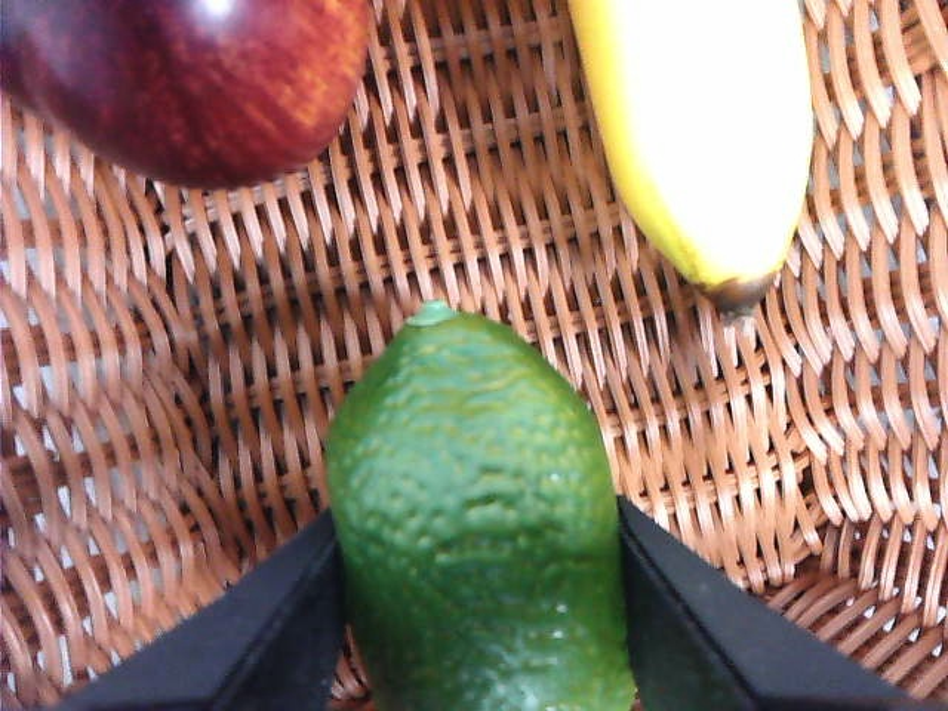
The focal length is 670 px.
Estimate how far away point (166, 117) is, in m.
0.10
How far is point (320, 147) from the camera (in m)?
0.13
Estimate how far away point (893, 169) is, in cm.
14.5
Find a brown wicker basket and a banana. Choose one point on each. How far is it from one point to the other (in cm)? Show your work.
Brown wicker basket: pixel (188, 332), depth ≈ 15.1 cm
Banana: pixel (696, 82), depth ≈ 11.6 cm
Gap in the image plane ≈ 11.1 cm
Depth gap = 15.1 - 11.6 = 3.5 cm
Straight-line distance = sqrt(gap in the image plane^2 + depth gap^2) = sqrt(11.1^2 + 3.5^2) = 11.6 cm
